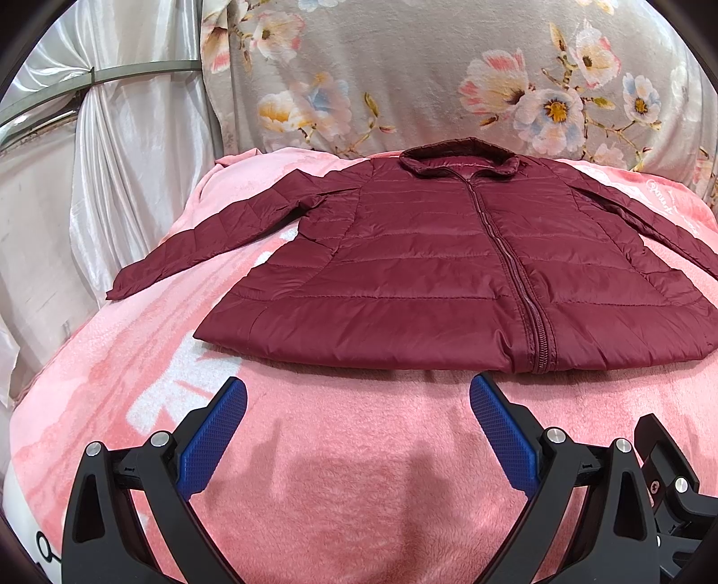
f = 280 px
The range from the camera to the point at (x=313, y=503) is 115 millimeters.
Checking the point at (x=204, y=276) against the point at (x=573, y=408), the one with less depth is the point at (x=573, y=408).
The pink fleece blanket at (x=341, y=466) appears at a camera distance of 131 millimeters.
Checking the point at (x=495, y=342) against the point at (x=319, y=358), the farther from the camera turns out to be the point at (x=319, y=358).
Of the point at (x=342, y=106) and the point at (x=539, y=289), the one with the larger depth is the point at (x=342, y=106).
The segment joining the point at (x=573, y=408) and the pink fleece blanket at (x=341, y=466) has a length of 141 millimeters.
